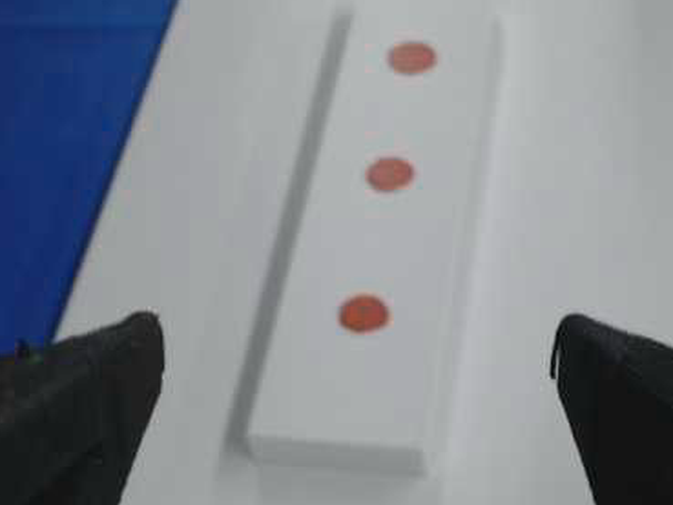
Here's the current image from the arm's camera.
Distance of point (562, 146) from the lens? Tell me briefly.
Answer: The range from the camera to point (562, 146) is 43.2cm.
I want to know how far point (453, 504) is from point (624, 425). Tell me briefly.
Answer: Between point (453, 504) and point (624, 425), the distance is 22.0cm.
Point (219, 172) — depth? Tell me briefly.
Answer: The range from the camera to point (219, 172) is 44.6cm.
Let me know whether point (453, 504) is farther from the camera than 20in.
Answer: No.
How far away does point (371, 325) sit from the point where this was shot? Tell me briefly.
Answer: Point (371, 325) appears at a camera distance of 37.0cm.
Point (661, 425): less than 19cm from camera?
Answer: Yes.
